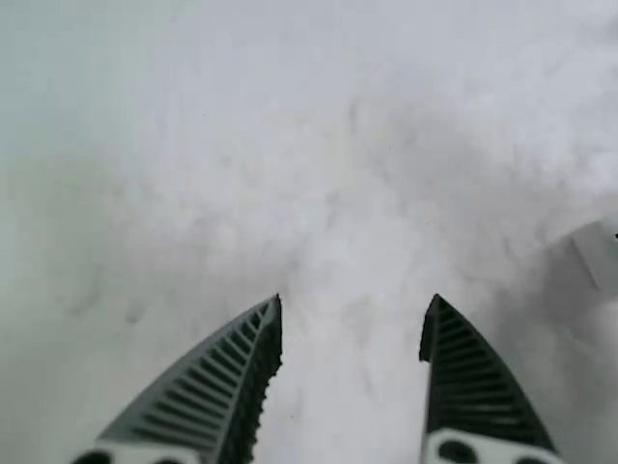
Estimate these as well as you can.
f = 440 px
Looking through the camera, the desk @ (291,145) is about 19.3 centimetres away.
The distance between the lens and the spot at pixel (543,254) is 17.4 centimetres.
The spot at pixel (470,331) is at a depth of 10.9 centimetres.
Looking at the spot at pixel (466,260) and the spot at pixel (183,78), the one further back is the spot at pixel (183,78).
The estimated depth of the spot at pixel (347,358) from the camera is 17.2 centimetres.
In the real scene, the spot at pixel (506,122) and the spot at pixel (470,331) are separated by 11.5 centimetres, point to point.
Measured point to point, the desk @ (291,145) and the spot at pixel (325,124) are 1.8 centimetres apart.
